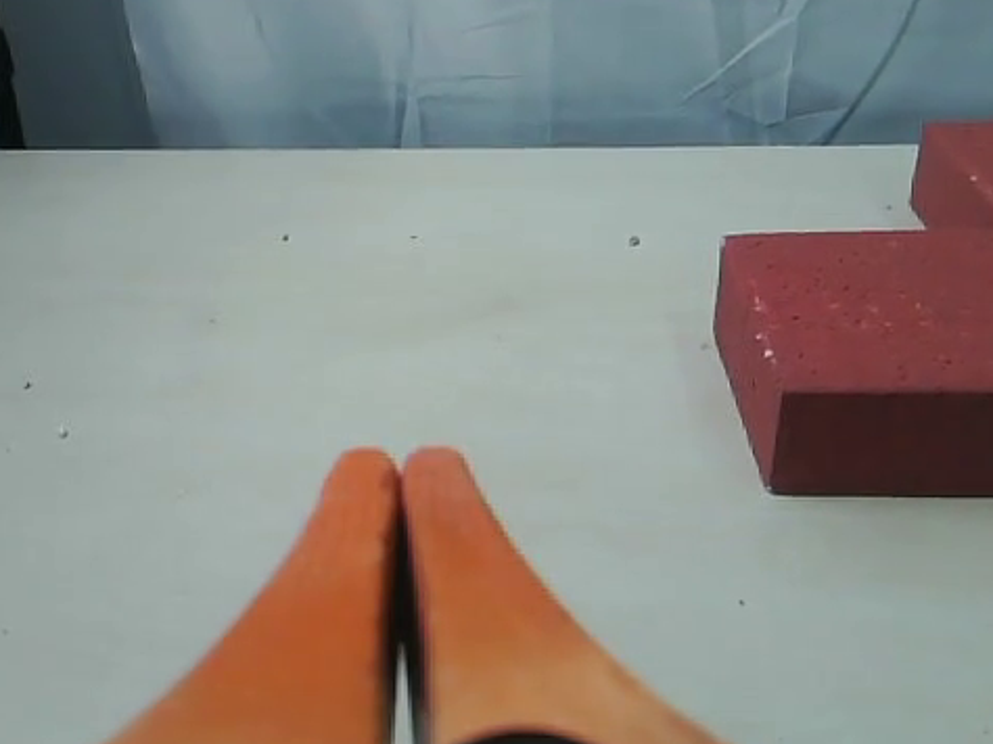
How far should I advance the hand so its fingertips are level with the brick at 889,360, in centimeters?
24.0 cm

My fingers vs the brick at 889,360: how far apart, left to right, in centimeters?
18.1 cm right

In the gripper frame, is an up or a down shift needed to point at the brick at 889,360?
down

